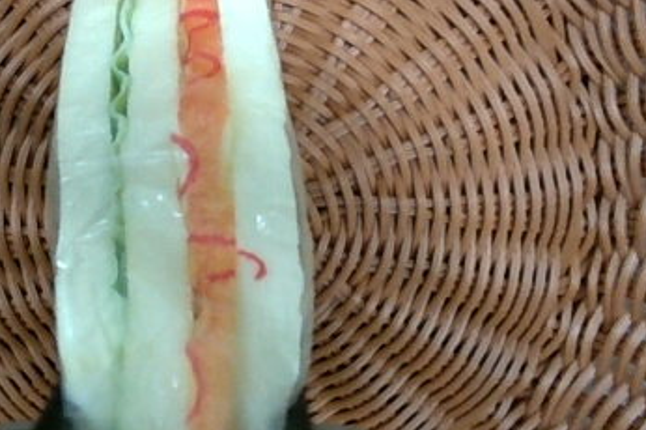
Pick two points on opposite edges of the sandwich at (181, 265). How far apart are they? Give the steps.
Real size ≈ 4.8 cm
Opposite edges: (56, 267), (306, 264)
Size in the image = √((306 − 56)² + (267 − 264)²) = 250 px
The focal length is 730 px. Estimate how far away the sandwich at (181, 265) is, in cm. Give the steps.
Depth = focal length × real size / size in the image = 730 × 4.8 / 250 = 14.0 cm
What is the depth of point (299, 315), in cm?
13.4
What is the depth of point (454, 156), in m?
0.210
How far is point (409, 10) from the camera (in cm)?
20.2
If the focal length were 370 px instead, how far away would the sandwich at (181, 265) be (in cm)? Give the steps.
Depth = focal length × real size / size in the image = 370 × 4.8 / 250 = 7.1 cm
